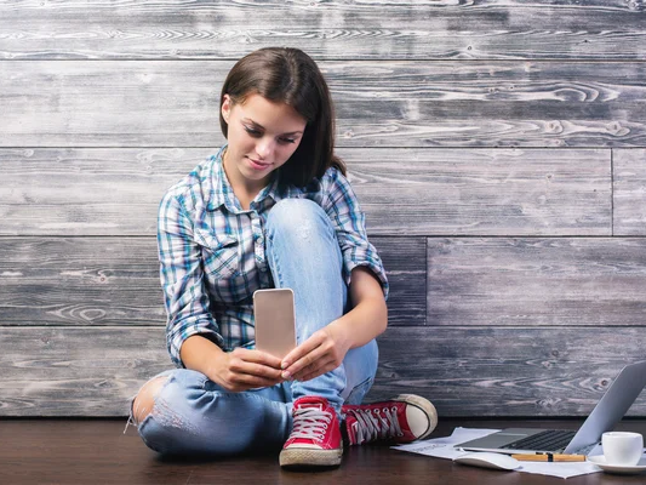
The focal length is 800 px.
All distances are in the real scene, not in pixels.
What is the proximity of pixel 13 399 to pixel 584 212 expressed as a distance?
148cm

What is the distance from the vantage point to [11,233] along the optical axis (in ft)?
6.49

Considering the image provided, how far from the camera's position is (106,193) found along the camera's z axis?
1.98 m

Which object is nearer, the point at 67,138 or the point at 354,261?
the point at 354,261

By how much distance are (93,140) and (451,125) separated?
89 centimetres

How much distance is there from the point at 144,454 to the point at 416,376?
73 cm

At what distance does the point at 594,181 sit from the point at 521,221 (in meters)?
0.21

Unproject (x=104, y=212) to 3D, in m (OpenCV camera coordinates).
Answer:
(-0.54, -0.07, 1.98)

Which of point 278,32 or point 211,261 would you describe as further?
point 278,32

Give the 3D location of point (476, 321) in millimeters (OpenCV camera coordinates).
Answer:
(383, 198, 1978)

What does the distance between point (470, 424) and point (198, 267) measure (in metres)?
0.77

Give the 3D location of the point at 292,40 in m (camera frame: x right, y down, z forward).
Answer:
(-0.07, -0.50, 1.98)

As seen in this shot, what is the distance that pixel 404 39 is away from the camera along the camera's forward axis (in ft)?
6.51

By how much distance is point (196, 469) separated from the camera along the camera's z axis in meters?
1.34

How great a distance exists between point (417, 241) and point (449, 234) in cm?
8

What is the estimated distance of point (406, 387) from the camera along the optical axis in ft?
6.45

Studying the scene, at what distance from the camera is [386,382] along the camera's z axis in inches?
77.4

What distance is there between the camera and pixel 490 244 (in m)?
1.98

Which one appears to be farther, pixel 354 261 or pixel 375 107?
pixel 375 107

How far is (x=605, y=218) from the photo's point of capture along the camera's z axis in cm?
199

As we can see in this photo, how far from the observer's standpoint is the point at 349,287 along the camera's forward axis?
159cm
